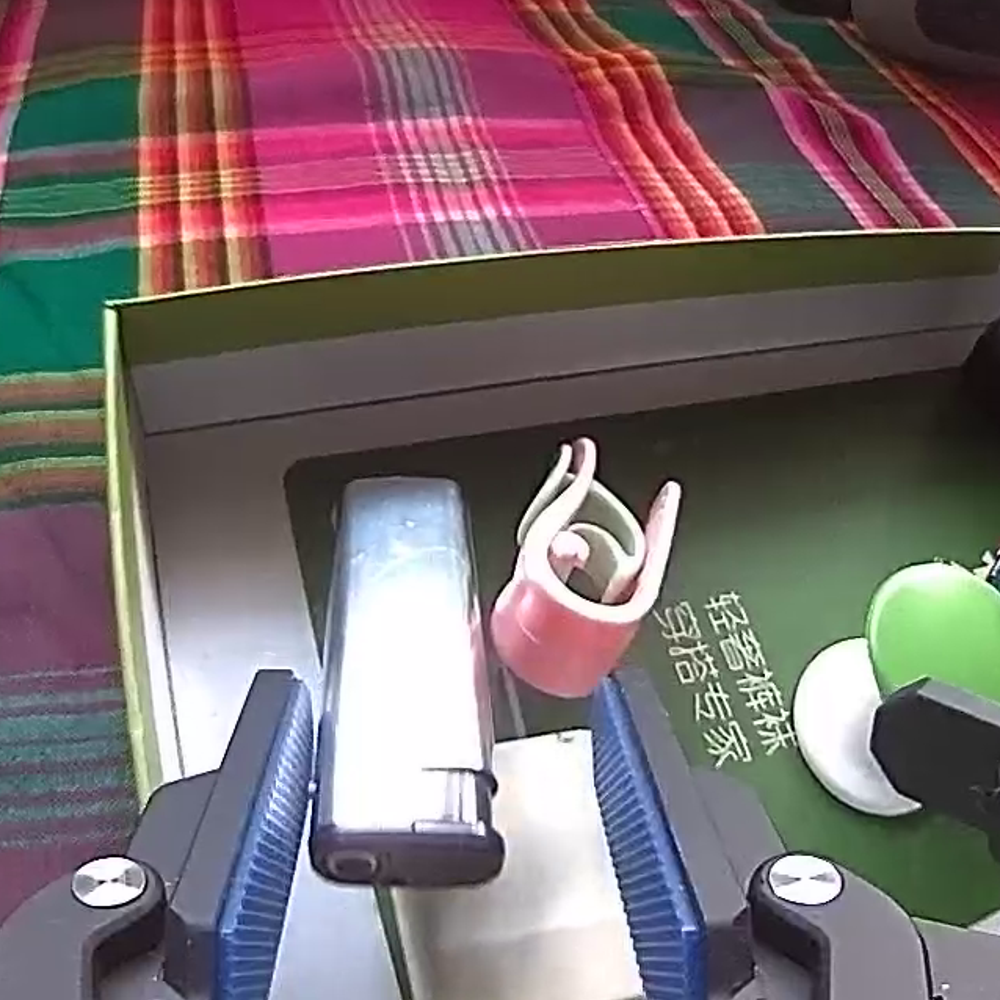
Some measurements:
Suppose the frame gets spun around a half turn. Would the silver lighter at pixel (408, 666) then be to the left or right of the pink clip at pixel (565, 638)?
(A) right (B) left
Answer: A
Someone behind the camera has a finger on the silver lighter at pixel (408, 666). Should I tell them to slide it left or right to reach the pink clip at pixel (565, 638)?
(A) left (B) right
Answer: B
